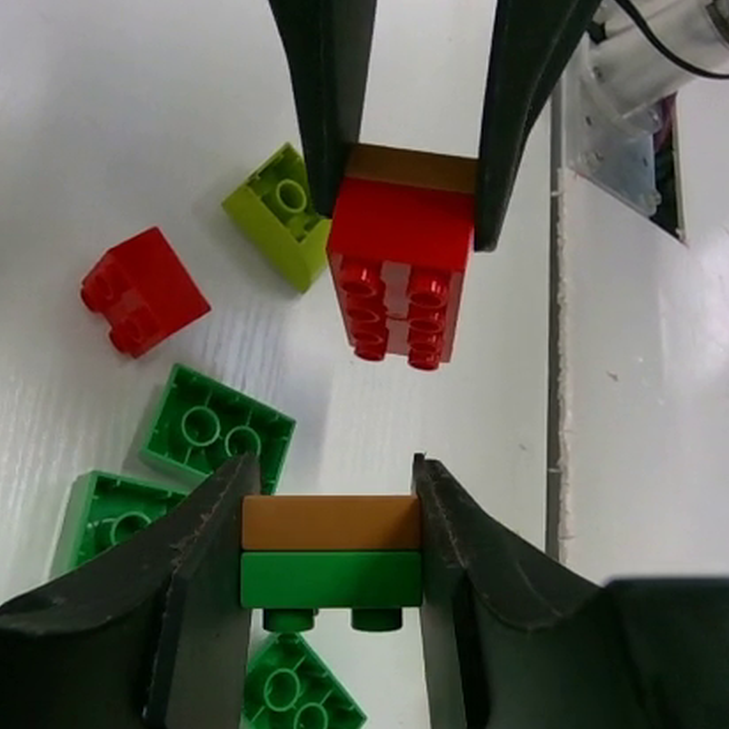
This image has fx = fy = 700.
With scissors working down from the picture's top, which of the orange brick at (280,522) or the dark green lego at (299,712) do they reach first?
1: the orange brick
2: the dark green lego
1: the orange brick

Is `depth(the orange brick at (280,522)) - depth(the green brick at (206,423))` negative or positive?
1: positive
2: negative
2: negative

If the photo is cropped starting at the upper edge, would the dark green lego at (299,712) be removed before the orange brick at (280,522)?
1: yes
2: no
2: no

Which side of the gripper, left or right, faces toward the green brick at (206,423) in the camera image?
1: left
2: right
1: left

